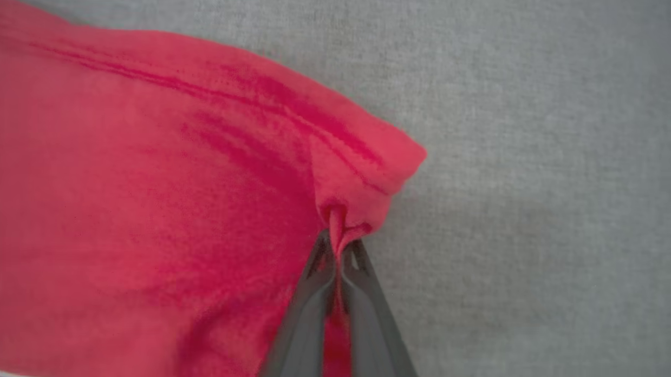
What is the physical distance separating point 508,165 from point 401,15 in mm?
98

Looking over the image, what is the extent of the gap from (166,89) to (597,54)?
0.785ft

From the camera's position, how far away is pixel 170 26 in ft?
0.437

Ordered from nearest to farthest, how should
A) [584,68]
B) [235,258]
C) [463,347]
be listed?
[235,258] < [463,347] < [584,68]

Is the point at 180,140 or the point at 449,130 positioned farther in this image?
the point at 449,130

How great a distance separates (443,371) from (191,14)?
0.711ft

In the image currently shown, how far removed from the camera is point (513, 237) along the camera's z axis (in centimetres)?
13.2

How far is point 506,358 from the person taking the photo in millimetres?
125

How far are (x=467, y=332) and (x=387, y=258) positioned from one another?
2.01 inches

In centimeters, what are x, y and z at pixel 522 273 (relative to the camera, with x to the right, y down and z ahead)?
(9.2, 4.2, 13.0)

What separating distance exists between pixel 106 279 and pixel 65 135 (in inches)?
2.73

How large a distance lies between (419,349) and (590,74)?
7.06 inches

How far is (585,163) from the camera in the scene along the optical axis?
143 mm

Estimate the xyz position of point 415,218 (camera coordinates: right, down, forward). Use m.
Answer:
(0.038, 0.015, 0.128)

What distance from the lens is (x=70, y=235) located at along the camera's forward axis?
0.373ft

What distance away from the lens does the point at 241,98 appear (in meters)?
0.119

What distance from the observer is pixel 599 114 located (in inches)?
5.81

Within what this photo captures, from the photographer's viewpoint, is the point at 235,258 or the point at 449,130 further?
the point at 449,130

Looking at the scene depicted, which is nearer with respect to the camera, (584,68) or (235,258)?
(235,258)

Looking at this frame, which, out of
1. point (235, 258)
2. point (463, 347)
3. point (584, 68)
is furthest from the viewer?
point (584, 68)

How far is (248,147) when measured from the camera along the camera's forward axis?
111 mm

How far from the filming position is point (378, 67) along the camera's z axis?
0.454 ft

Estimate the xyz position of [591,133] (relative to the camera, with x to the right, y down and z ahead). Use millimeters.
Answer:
(142, -30, 145)
